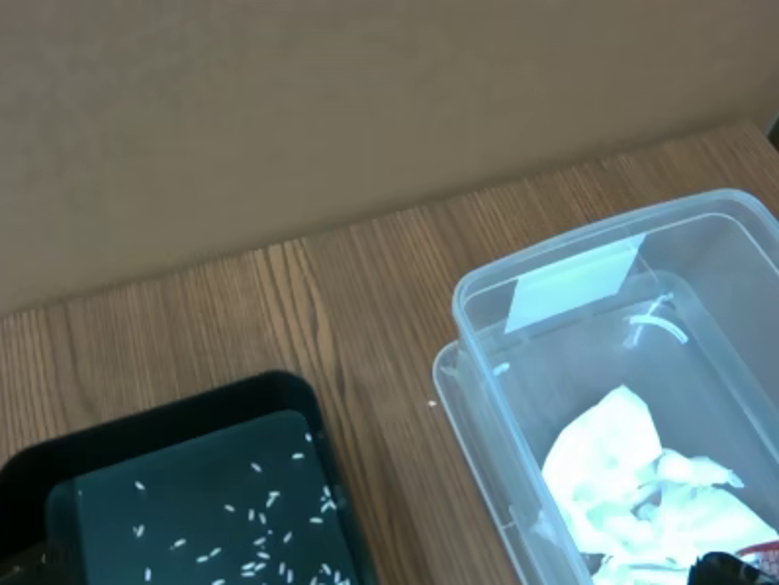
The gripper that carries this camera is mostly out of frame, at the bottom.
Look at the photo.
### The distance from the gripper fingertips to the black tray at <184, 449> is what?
333 millimeters.

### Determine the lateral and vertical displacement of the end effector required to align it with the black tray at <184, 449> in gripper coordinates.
Left 128 millimeters, then down 159 millimeters.

